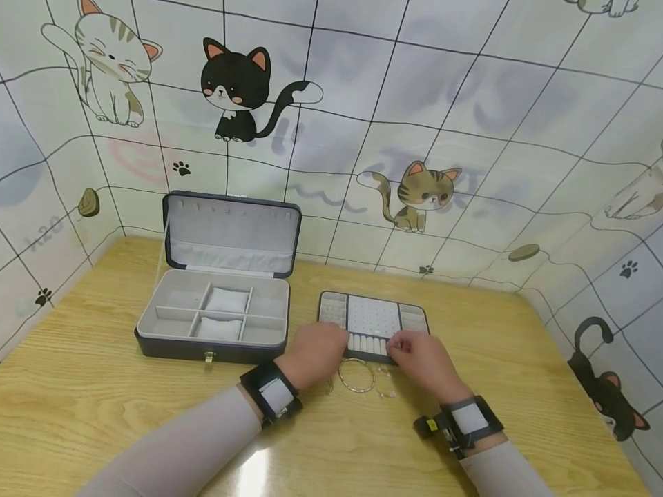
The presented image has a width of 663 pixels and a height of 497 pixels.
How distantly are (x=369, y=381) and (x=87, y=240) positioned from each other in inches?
23.84

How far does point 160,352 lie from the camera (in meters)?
0.51

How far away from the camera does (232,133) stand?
560 millimetres

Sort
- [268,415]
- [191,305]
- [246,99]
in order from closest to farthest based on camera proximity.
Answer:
1. [268,415]
2. [246,99]
3. [191,305]

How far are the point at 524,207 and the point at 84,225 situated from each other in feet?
2.75

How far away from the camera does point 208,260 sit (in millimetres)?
612

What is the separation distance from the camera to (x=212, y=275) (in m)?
0.62

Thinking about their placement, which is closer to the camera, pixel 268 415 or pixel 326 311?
pixel 268 415

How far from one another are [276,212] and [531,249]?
1.818 feet

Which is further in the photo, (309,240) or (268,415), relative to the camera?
(309,240)

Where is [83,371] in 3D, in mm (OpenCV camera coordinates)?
(-381, 211, 476)

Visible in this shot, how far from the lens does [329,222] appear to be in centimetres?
70.2

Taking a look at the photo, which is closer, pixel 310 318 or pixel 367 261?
pixel 310 318

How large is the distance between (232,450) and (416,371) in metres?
0.28

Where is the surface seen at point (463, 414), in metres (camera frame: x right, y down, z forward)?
(0.175, 0.247, 0.452)

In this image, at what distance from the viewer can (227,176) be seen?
0.62 metres

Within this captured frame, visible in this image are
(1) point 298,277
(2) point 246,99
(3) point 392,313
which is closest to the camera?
(2) point 246,99

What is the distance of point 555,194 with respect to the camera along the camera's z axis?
613 mm

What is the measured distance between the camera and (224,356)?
519 millimetres

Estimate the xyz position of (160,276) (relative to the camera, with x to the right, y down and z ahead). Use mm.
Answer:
(-304, 56, 563)

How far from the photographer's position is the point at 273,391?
0.42 m

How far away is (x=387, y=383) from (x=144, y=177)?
61.9 cm

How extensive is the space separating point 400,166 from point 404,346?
1.187 ft
